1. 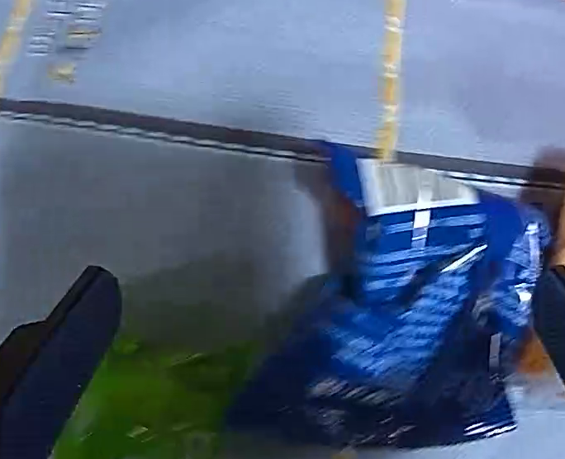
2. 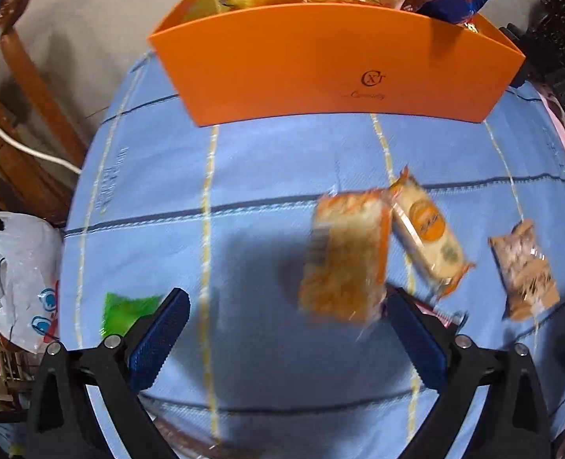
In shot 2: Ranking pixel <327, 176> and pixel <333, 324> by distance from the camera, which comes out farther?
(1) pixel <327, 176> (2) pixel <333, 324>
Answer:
1
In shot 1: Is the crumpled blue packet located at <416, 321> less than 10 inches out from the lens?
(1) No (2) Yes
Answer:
2
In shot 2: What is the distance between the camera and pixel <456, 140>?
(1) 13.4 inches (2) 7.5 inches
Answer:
2
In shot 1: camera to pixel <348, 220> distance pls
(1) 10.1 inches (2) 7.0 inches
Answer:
2
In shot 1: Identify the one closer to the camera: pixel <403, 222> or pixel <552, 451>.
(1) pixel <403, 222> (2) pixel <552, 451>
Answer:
1
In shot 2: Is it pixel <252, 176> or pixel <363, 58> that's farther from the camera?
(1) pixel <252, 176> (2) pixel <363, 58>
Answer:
1
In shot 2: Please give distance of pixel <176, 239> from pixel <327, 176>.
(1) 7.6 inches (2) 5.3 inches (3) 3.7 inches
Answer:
2
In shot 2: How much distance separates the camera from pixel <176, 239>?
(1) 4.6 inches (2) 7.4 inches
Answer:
2
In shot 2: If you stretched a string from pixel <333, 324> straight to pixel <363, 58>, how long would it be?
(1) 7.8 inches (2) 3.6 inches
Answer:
1
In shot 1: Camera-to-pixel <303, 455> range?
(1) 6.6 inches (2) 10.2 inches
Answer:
1
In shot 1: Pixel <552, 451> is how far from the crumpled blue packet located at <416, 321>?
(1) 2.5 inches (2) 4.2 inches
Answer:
2
